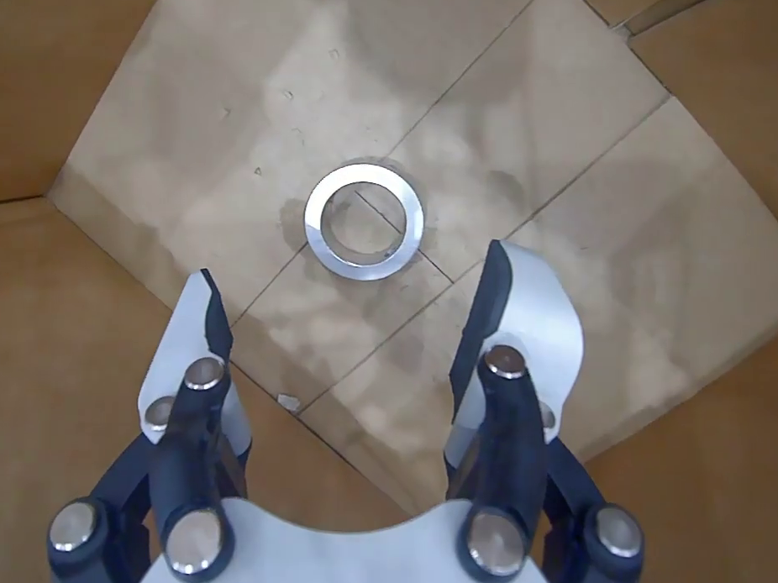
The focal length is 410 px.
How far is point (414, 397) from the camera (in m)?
0.207
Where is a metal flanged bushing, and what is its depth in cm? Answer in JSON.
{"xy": [338, 258], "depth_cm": 18.3}
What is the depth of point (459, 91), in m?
0.163
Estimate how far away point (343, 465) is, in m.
0.221
